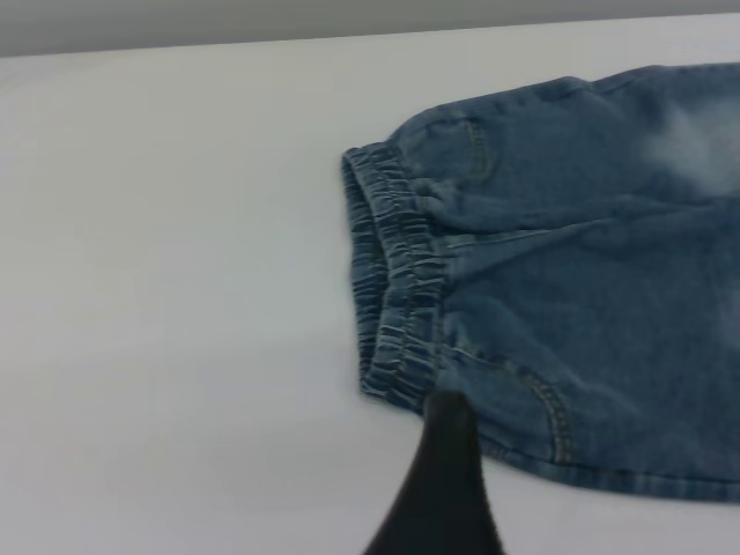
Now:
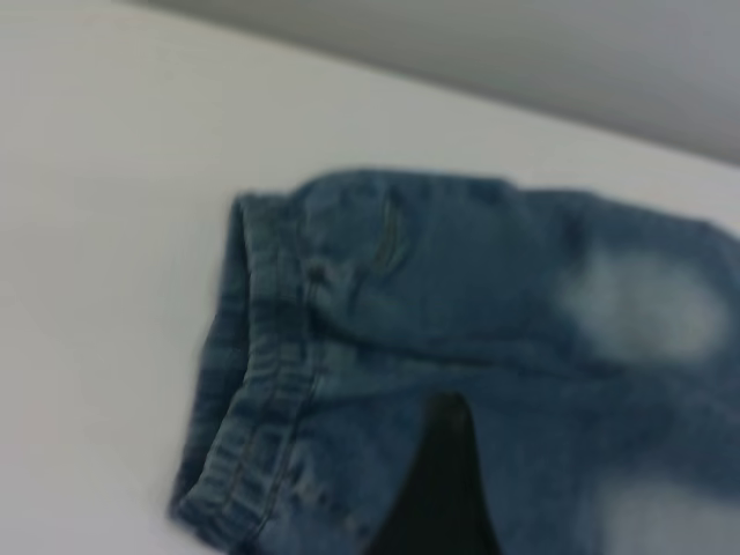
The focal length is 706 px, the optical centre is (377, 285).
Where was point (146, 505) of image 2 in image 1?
[341, 389]
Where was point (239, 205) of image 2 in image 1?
[346, 158]
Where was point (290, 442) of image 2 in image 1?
[440, 316]
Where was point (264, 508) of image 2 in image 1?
[433, 363]
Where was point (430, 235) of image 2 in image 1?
[514, 139]
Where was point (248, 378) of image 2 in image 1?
[391, 277]
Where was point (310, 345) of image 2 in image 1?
[434, 241]
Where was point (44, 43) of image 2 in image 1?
[163, 90]
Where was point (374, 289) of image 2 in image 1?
[476, 191]
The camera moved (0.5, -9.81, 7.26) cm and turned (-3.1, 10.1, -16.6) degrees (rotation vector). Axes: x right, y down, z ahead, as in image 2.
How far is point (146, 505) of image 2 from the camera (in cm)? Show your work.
Same point in image 1: (341, 389)
Lens distortion: small
Without the rotation = (341, 389) rotated by (3.1, -10.1, 16.6) degrees = (192, 320)
Shift in y = 320 − 505 = -185 px
Pixels from centre = 320 − 285 = 35 px
Depth = (focal length × move down − pixels from centre × move ahead) ÷ shift = (706 × (-9.81) − 35 × 7.26) ÷ (-185) = (-6925.86 − 254.1) ÷ (-185) = -7179.96 ÷ (-185) = 38.8 cm
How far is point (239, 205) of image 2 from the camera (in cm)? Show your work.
Same point in image 1: (346, 158)
Lens distortion: small
Without the rotation = (346, 158) rotated by (3.1, -10.1, 16.6) degrees = (265, 94)
Shift in y = 94 − 205 = -111 px
Pixels from centre = 94 − 285 = -191 px
Depth = (focal length × move down − pixels from centre × move ahead) ÷ shift = (706 × (-9.81) − (-191) × 7.26) ÷ (-111) = (-6925.86 − (-1386.66)) ÷ (-111) = -5539.2 ÷ (-111) = 49.9 cm
